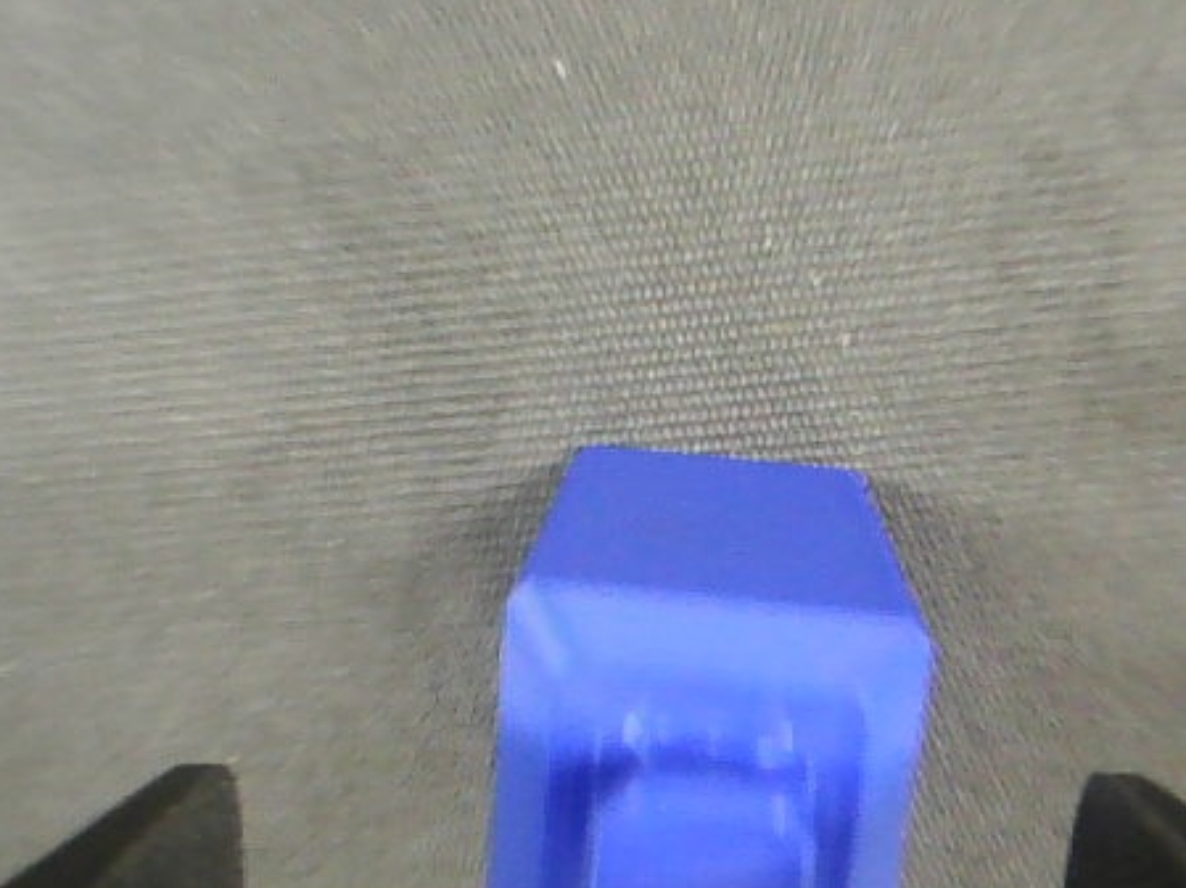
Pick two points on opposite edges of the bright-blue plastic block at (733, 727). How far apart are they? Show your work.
Real span ≈ 4.2 cm
Endpoints: (500, 706), (918, 744)
Apparent span = sqrt((918 - 500)^2 + (744 - 706)^2) = 420 px
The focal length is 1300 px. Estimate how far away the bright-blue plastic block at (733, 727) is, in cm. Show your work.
Depth = focal length * real span / apparent span = 1300 * 4.2 / 420 = 13.0 cm
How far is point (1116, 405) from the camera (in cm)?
19.7
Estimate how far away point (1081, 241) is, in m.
0.191
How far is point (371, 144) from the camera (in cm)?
19.4
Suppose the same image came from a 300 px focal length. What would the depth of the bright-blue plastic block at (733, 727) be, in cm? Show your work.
Depth = focal length * real span / apparent span = 300 * 4.2 / 420 = 3.0 cm
